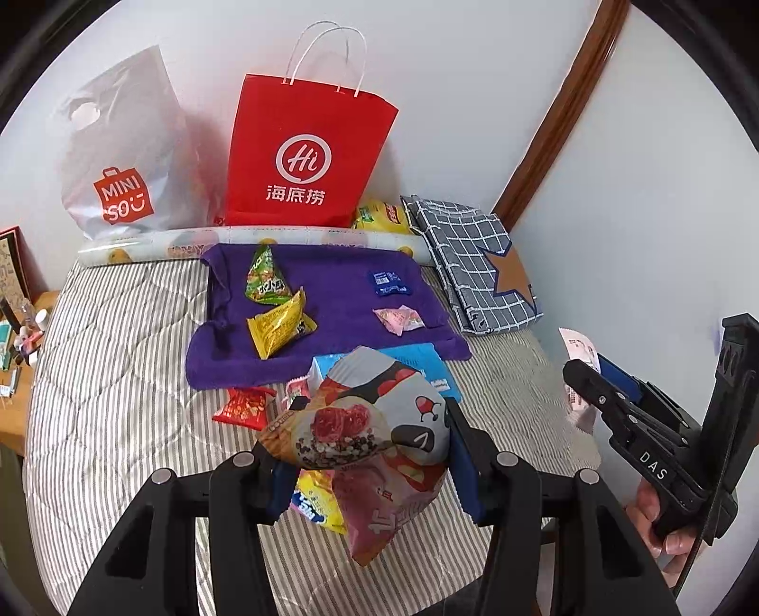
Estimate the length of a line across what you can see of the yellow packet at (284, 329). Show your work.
Actual size: about 4.4 cm
Endpoints: (272, 308), (291, 341)
Size in the image = sqrt((291 - 272)^2 + (341 - 308)^2) = 38 px
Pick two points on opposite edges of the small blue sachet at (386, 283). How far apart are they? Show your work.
Actual size: about 5.4 cm
Endpoints: (372, 285), (405, 282)
Size in the image = sqrt((405 - 372)^2 + (285 - 282)^2) = 33 px
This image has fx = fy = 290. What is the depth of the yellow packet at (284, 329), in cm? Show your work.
Distance from the camera = focal length * actual size / size in the image = 290 * 4.4 / 38 = 33.6 cm
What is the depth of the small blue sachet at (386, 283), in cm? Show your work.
Distance from the camera = focal length * actual size / size in the image = 290 * 5.4 / 33 = 47.5 cm
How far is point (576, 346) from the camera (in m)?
0.171
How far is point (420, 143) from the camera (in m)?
0.519
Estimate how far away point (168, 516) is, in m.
0.048
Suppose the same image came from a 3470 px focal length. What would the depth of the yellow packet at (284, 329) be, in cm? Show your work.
Distance from the camera = focal length * actual size / size in the image = 3470 * 4.4 / 38 = 401.8 cm
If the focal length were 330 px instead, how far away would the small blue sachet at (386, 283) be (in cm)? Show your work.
Distance from the camera = focal length * actual size / size in the image = 330 * 5.4 / 33 = 54.0 cm
